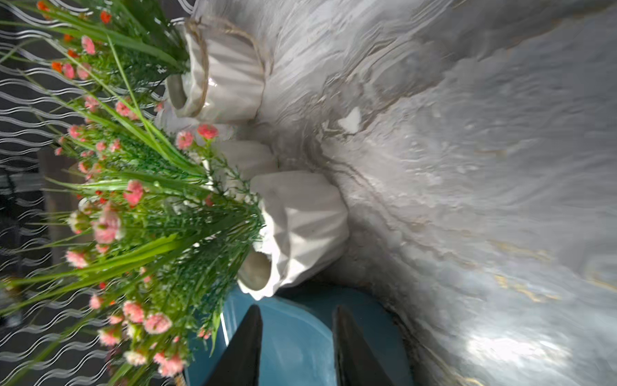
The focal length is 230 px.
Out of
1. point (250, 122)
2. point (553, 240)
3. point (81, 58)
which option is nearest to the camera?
point (553, 240)

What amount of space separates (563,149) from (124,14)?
0.299 m

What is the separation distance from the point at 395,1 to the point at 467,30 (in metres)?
0.053

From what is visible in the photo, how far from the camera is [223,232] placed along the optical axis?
147mm

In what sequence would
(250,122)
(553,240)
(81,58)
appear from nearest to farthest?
(553,240) → (81,58) → (250,122)

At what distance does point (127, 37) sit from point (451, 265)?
0.281 m

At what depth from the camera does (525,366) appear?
0.136 m

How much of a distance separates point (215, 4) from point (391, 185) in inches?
13.28

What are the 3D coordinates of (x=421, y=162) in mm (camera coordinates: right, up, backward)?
(76, 20, -159)

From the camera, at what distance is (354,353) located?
7.2 centimetres

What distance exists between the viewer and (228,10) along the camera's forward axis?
0.291m

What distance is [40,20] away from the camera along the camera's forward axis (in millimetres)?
336

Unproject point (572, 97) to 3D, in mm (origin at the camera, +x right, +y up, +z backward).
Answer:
(124, 42, -112)

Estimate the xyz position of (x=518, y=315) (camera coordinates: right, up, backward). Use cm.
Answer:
(11.7, -6.4, -13.5)

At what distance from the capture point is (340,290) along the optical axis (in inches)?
7.45

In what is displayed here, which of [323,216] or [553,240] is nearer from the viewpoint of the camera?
[553,240]

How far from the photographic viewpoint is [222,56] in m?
0.221

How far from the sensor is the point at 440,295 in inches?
6.34

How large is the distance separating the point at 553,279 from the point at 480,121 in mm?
84

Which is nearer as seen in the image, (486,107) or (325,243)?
(486,107)

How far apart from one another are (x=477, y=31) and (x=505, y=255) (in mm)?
118

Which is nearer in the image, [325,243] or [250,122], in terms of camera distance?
[325,243]

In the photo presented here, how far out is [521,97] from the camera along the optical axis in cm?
12.3
